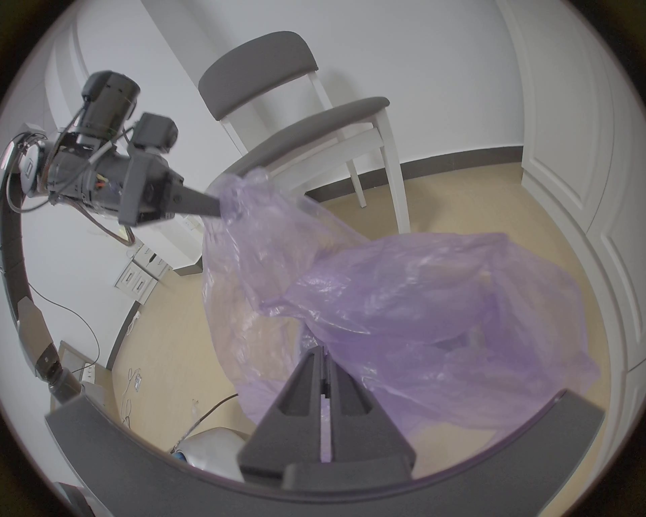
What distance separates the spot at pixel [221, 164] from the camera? 60.7 cm
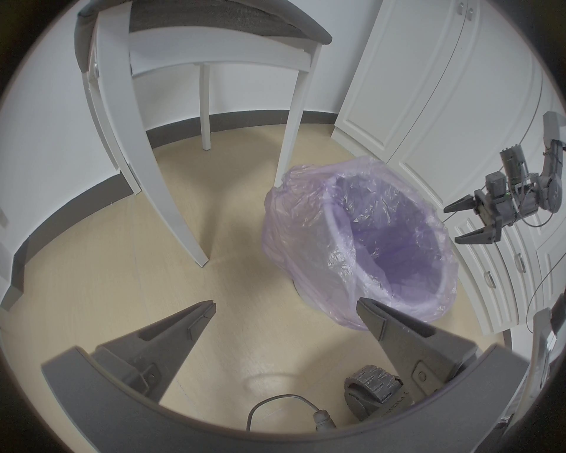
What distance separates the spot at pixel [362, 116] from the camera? 63.1 cm
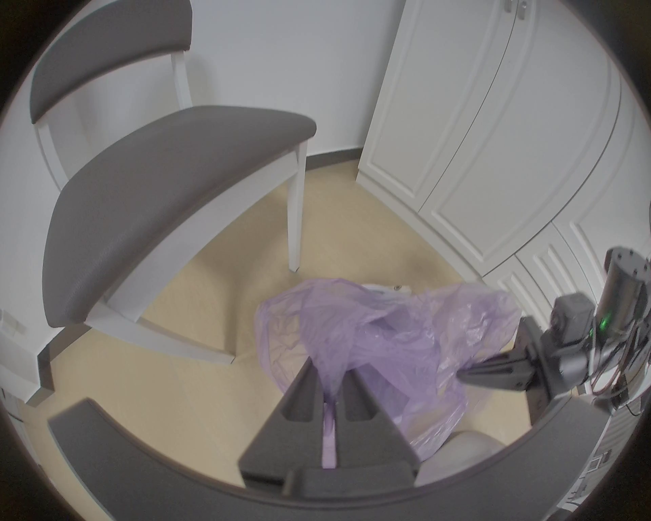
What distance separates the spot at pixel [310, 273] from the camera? 57.8 cm
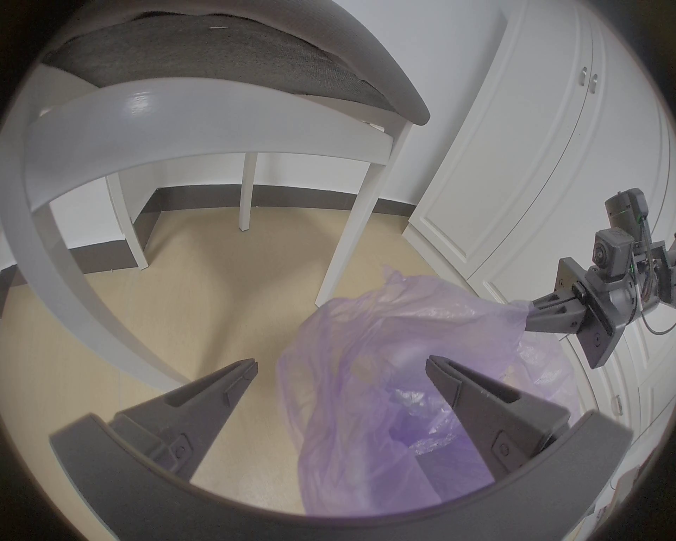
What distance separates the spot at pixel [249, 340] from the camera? 33.8 cm
